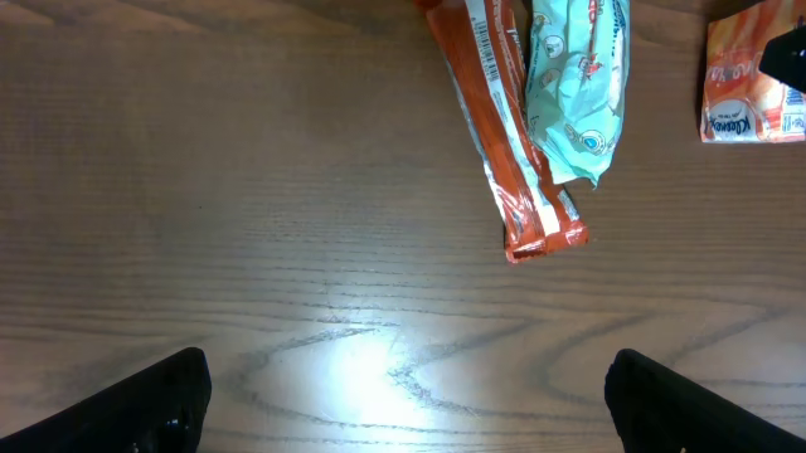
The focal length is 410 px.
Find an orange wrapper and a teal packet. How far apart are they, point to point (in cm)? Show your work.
Orange wrapper: pixel (471, 24), depth ≈ 21.3 cm
Teal packet: pixel (581, 27), depth ≈ 20.5 cm
Gap in the image plane ≈ 5.4 cm
Depth gap = 21.3 - 20.5 = 0.8 cm
Straight-line distance = √(gap in the image plane² + depth gap²) = √(5.4² + 0.8²) = 5.5 cm
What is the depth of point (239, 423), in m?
0.272
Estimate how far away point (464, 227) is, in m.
0.262
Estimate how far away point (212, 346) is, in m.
0.259
